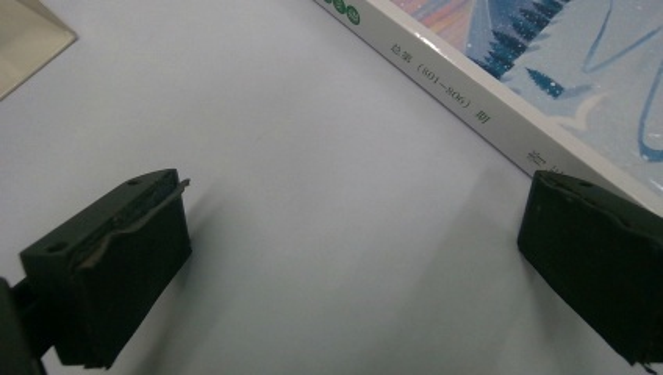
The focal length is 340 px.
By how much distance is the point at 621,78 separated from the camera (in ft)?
0.368

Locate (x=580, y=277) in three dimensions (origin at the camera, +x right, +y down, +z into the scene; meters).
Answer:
(0.051, 0.019, 0.069)

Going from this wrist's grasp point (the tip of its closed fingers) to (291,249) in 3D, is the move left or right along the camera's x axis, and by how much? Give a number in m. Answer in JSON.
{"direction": "left", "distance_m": 0.021}

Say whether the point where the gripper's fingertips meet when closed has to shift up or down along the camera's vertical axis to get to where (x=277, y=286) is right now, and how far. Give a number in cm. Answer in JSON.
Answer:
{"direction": "down", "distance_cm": 2.5}

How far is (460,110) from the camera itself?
105 millimetres

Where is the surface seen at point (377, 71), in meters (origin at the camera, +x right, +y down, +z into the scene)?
(0.016, -0.040, 0.118)

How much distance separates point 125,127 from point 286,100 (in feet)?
0.172

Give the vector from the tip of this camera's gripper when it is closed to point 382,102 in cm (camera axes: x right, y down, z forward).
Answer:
(0.7, -3.0, 0.1)

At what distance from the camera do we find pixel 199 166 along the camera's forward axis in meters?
0.104

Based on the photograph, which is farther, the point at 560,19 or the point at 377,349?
the point at 560,19

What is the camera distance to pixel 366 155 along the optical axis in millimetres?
106

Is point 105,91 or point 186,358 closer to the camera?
point 186,358

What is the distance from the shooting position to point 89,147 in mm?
106

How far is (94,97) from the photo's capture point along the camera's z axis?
0.370ft

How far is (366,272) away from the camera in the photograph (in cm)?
9.2

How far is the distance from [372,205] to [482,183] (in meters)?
0.034

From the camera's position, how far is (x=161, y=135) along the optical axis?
0.353 feet

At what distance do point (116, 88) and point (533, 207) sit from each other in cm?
13.1

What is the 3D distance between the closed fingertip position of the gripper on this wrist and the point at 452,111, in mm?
41

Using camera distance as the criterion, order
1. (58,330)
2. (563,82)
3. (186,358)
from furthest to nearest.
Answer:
(563,82) > (186,358) > (58,330)

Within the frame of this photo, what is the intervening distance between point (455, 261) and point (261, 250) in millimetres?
54

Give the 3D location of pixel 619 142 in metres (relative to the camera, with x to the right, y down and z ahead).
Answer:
(0.089, -0.014, 0.104)

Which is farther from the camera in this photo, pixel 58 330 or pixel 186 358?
pixel 186 358

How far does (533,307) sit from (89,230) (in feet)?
0.338

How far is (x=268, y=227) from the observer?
97 mm

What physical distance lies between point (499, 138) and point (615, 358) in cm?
6.1

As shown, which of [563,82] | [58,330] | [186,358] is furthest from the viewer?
[563,82]
